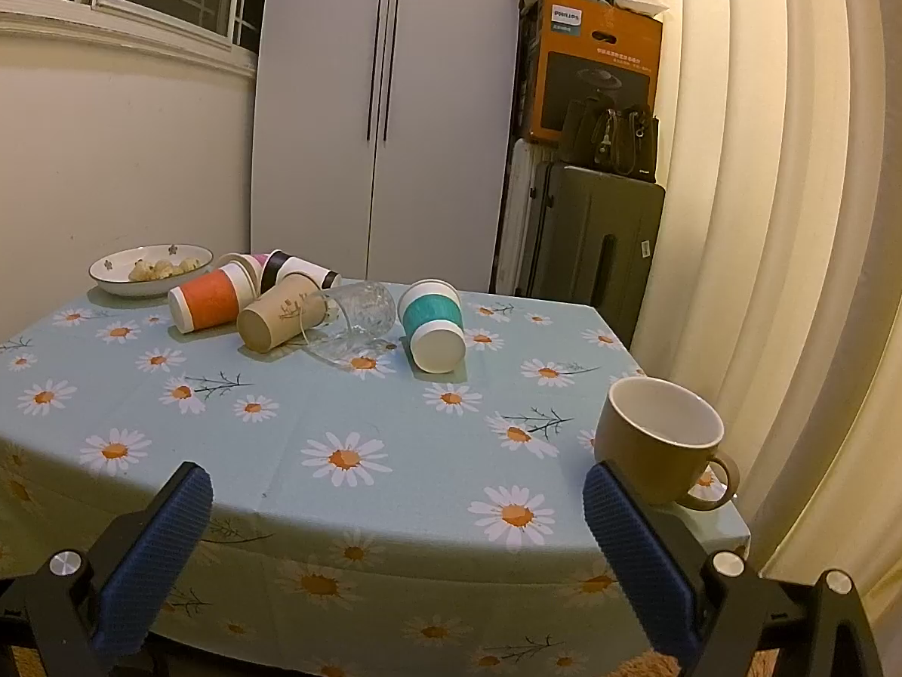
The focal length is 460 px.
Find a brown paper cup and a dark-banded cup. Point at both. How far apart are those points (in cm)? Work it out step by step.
Brown paper cup: at (284, 316), depth ~ 48.1 cm
Dark-banded cup: at (287, 264), depth ~ 57.7 cm
Difference across the image ~ 7.4 cm
Depth difference = 57.7 - 48.1 = 9.6 cm
Straight-line distance = sqrt(difference across the image**2 + depth difference**2) = sqrt(7.4**2 + 9.6**2) = 12.1 cm
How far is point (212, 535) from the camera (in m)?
0.291
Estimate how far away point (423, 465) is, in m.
0.344
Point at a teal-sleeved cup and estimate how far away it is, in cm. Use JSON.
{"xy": [432, 326], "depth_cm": 45.7}
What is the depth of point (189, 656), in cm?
50.8
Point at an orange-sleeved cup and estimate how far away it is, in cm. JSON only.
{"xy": [208, 301], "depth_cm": 50.4}
